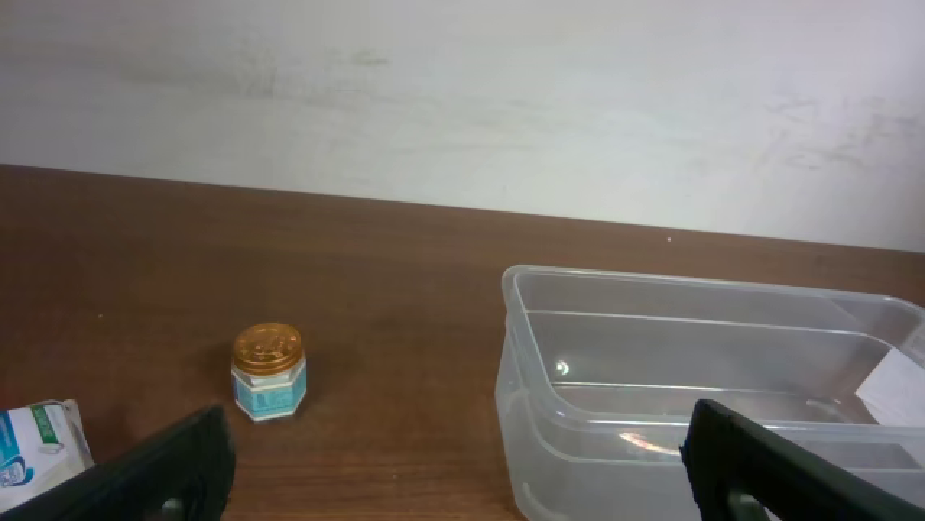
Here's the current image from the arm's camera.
If the image centre were the origin and the x-axis pointed left, would the jar's x value be positive or negative? -> Positive.
If the jar slid straight away from the gripper, which way would it move across this image, right or left? -> Left.
